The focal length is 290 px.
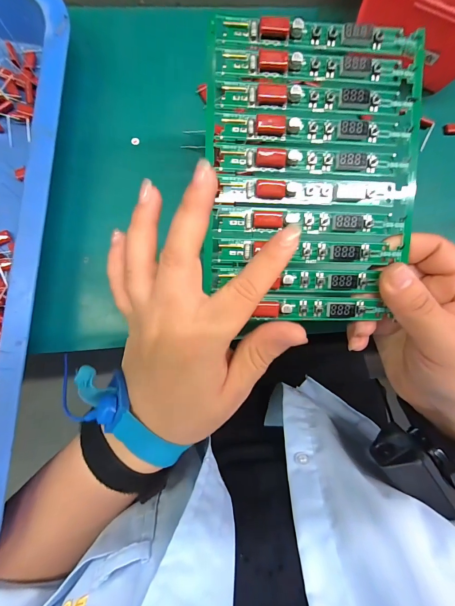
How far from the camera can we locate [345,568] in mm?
162

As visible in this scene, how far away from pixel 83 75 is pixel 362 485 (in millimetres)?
381

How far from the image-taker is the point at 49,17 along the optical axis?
0.214 m

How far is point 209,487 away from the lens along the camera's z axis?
186 mm

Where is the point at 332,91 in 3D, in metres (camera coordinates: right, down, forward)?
(0.058, -0.117, 0.160)

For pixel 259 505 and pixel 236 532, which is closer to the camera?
pixel 236 532

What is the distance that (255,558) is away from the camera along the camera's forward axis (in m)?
0.164

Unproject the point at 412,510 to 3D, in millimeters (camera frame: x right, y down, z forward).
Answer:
(115, 129, 181)

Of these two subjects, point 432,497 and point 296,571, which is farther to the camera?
point 432,497

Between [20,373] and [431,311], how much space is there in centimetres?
25.2

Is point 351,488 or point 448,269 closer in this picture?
point 448,269

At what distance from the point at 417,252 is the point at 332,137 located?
0.280 feet

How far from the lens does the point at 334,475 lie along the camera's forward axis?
8.07 inches

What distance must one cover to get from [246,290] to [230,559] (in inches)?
5.80

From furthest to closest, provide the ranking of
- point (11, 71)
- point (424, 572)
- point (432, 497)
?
point (11, 71), point (432, 497), point (424, 572)

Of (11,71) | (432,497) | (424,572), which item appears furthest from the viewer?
(11,71)

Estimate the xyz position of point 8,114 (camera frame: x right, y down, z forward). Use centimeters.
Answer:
(-17.5, -15.1, 23.2)

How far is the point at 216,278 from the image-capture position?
6.55 inches

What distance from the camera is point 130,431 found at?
0.167m

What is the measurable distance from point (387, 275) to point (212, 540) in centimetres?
17.7

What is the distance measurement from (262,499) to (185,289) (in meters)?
0.159

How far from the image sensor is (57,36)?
21.3 cm

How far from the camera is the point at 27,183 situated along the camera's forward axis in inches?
8.00
